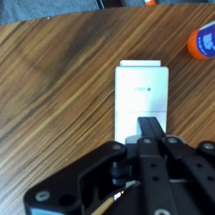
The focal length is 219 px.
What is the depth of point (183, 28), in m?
0.19
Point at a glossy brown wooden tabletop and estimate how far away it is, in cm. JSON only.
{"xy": [19, 119], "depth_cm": 19.3}
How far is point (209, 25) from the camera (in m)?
0.16
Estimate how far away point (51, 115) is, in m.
0.19
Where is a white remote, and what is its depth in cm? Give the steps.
Position in the image: (141, 98)
Endpoints: (114, 101), (167, 101)
Apparent span = 167 − 114 = 53 px
Actual span ≈ 4.3 cm
Depth = focal length × actual span / apparent span = 219 × 4.3 / 53 = 17.8 cm
